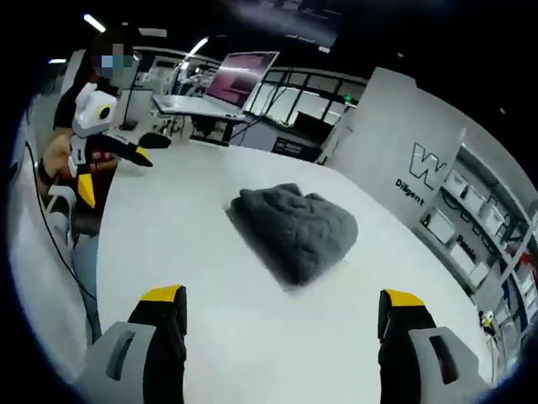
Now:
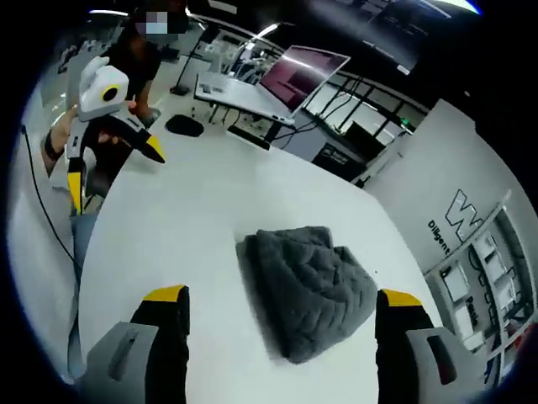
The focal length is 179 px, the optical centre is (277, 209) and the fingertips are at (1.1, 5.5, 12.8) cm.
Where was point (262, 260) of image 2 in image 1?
[250, 207]
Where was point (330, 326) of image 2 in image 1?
[321, 237]
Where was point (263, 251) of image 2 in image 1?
[248, 200]
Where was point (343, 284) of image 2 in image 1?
[319, 212]
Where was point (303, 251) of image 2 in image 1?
[279, 196]
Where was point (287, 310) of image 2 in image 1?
[280, 232]
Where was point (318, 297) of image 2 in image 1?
[301, 220]
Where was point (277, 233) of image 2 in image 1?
[257, 190]
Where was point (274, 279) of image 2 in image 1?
[263, 216]
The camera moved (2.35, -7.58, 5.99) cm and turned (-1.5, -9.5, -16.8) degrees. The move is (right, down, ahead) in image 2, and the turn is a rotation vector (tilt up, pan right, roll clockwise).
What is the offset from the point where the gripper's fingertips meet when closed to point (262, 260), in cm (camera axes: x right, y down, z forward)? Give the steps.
Same point in image 1: (250, 207)
Lens distortion: small
Corrected for the turn = (250, 207) rotated by (1.5, 9.5, 16.8) degrees = (282, 199)
Parallax in y = 199 − 260 = -61 px
Pixels from centre = 199 − 209 = -10 px
Depth = (focal length × move down − pixels from centre × move ahead) ÷ parallax = (179 × (-7.58) − (-10) × 5.99) ÷ (-61) = (-1356.82 − (-59.9)) ÷ (-61) = -1296.92 ÷ (-61) = 21.3 cm
Right of the camera ≈ -1.9 cm
Down from the camera ≈ 6.3 cm
From the fingertips = (right, down, depth) − fingertips = (-1.9, 6.3, 21.3) − (1.1, 5.5, 12.8) = (-3.0, 0.8, 8.5) cm
Between the fingers? no
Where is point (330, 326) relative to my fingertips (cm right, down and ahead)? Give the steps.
Same point in image 1: (321, 237)
Lens distortion: too large to triangulate
Depth by eye ≈ 15.7 cm
Right of the camera ≈ 5.7 cm
Down from the camera ≈ 12.7 cm
From the fingertips = (right, down, depth) − fingertips = (5.7, 12.7, 15.7) − (1.1, 5.5, 12.8) = (4.6, 7.2, 2.9) cm
Between the fingers? no
